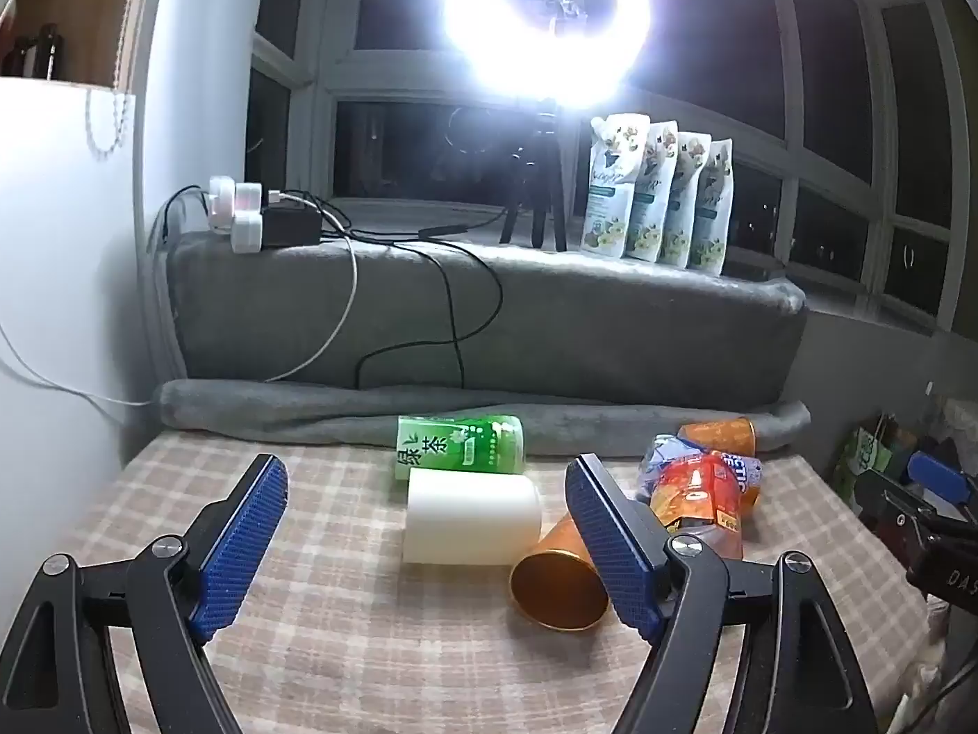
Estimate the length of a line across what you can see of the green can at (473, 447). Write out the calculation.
Physical size ≈ 11.0 cm
Opposite edges: (396, 448), (523, 447)
Apparent size = √((523 - 396)² + (448 - 447)²) = 127 px
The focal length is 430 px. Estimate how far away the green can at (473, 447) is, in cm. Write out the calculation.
Distance from the camera = focal length · physical size / apparent size = 430 · 11.0 / 127 = 37.2 cm
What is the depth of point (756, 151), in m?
0.986
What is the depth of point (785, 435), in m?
0.399
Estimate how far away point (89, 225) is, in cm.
32.8
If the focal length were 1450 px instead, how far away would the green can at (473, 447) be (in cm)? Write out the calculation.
Distance from the camera = focal length · physical size / apparent size = 1450 · 11.0 / 127 = 125.6 cm
